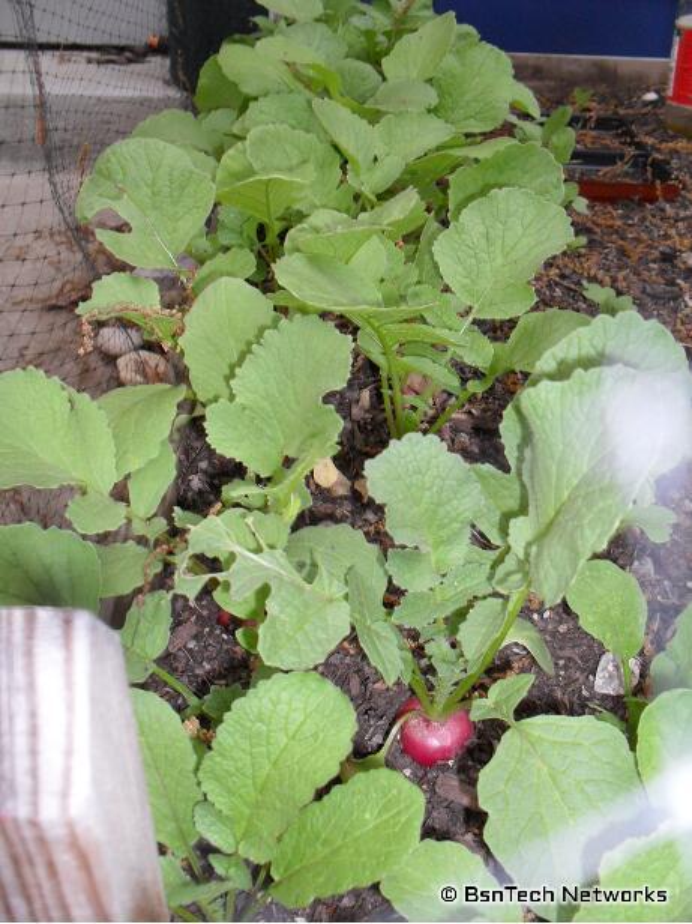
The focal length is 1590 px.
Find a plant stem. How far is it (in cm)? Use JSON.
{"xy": [490, 651], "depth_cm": 68.9}
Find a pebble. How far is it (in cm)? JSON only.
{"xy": [143, 368], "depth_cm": 104.9}
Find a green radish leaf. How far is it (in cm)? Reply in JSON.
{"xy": [276, 756], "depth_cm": 61.7}
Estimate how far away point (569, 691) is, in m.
0.77
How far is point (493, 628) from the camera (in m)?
0.68
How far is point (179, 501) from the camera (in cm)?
89.8
